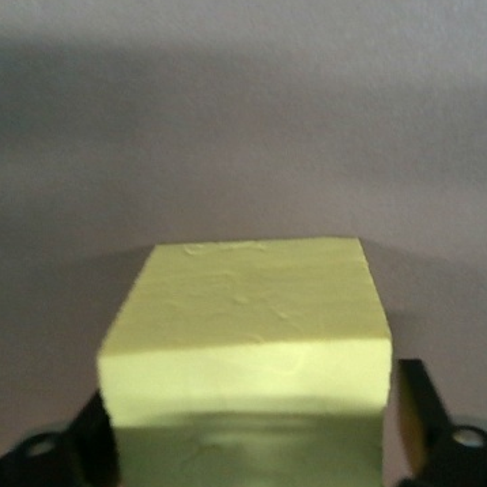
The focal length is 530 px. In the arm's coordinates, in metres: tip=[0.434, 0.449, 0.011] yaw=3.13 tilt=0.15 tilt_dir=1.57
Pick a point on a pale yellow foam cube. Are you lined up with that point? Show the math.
Pale yellow foam cube: pixel (249, 399)
Where the gripper would land: (271, 374)
Gap right in the picture ~ -0.001 m
Gap up in the picture ~ 0.026 m (measured parallel to the ground, though from here the point appears below the landing spot)
Picture right, in the arm's axes = (cos(yaw), sin(yaw)) = (cos(3.13), sin(3.13)) = (-1.000, 0.012)
Picture up, in the arm's axes = (-sin(yaw), cos(yaw)) = (-0.012, -1.000)
Move = gap right * picture right + gap up * picture up = -0.001 * (-1.000, 0.012) + 0.026 * (-0.012, -1.000) = (0.001, -0.026) m
New position = tip + move = (0.434, 0.449) + (0.001, -0.026) = (0.435, 0.423) m
Distance to move = sqrt(0.001**2 + (-0.026)**2) = 0.026 m
Lined up (within 0.02 m)? 0.026 >= 0.02, so no
